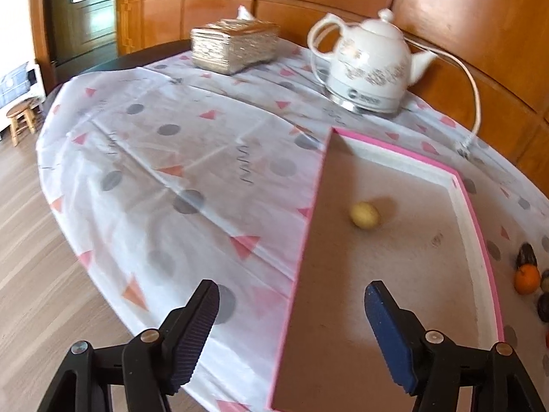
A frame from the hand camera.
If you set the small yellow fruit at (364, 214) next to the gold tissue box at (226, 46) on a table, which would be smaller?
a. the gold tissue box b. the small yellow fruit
b
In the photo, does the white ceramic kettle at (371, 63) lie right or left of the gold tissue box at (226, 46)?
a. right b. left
a
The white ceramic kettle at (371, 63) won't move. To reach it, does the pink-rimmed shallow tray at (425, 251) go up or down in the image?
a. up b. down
a
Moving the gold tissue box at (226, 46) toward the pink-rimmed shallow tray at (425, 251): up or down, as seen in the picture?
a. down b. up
a
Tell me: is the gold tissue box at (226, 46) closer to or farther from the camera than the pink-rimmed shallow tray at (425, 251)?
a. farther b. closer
a
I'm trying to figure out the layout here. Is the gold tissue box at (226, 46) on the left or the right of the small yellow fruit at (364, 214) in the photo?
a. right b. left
b
